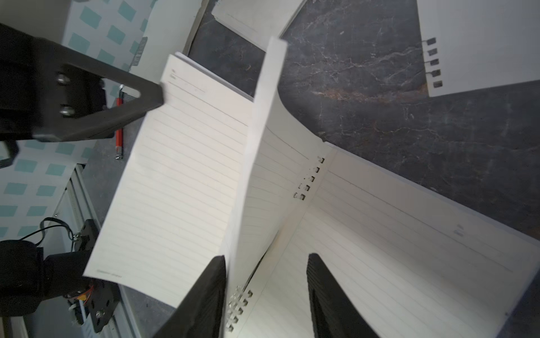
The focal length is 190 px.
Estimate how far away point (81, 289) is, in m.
0.316
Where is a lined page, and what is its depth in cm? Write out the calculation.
Pixel: (162, 234)
Opposite edges: (140, 291), (221, 84)
Size in the image = sqrt((221 - 140)^2 + (291 - 84)^2) = 222 px
Physical size: about 21.0 cm
Depth = focal length * physical size / size in the image = 190 * 21.0 / 222 = 18.0 cm
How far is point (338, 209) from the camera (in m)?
0.174
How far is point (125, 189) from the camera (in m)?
0.175
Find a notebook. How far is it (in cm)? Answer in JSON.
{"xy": [392, 261], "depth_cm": 14.7}
